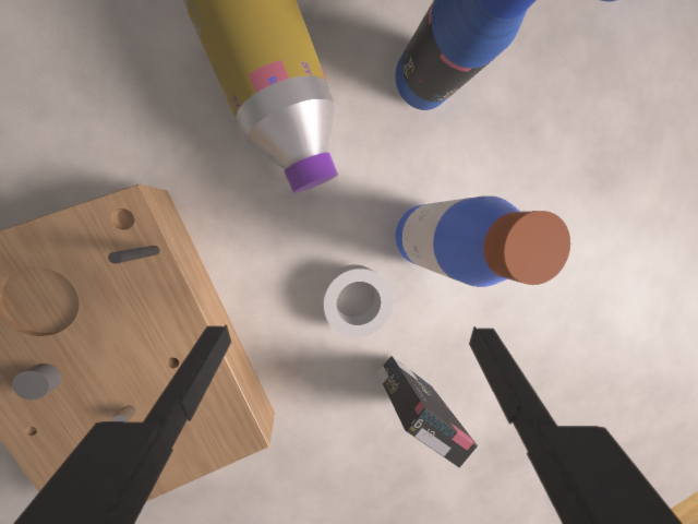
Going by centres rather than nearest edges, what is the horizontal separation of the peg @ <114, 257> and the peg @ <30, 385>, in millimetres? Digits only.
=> 95
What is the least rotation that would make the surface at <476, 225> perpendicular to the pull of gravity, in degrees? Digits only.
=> 63
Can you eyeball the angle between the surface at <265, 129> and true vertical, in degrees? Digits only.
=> 42
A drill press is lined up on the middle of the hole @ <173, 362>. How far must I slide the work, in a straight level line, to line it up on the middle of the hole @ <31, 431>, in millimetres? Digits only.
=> 86
